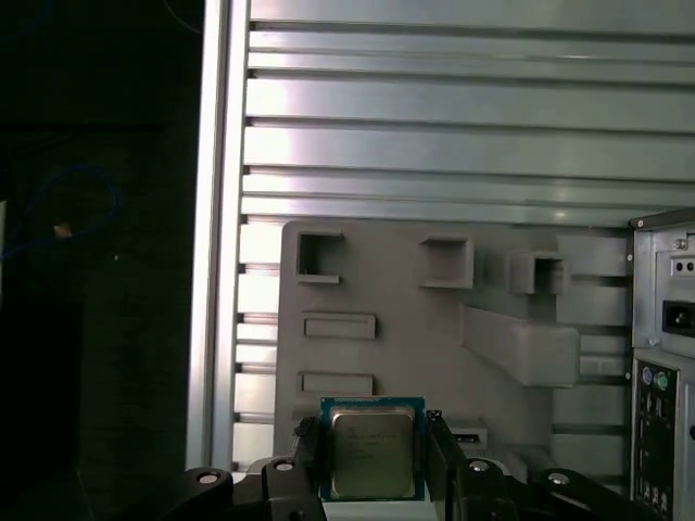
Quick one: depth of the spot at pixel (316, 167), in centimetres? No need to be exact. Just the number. 35
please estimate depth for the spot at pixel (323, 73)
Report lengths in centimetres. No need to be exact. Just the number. 35
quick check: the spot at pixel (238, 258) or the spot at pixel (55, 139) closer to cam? spot at pixel (238, 258)
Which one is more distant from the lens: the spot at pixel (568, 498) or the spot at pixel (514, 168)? spot at pixel (514, 168)
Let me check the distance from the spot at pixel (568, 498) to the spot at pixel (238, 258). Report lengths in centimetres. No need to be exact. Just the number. 29
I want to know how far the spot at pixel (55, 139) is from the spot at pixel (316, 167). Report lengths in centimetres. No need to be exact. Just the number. 119
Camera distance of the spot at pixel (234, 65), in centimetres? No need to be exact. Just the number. 35
